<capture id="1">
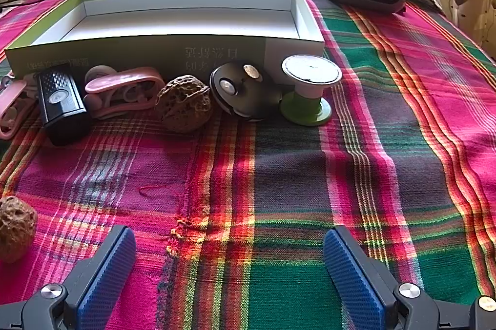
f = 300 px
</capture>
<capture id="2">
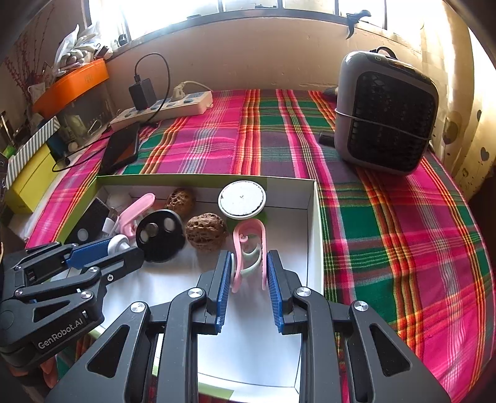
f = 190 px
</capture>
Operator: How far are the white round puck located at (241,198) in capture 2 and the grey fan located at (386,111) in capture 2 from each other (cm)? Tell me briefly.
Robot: Estimated: 16.1cm.
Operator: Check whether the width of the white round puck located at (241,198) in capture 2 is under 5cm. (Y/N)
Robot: Y.
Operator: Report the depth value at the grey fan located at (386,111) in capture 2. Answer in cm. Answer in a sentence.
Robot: It's roughly 12.7cm from the lens.
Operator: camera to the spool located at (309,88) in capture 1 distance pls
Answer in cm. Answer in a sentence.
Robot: That's 15.7cm.
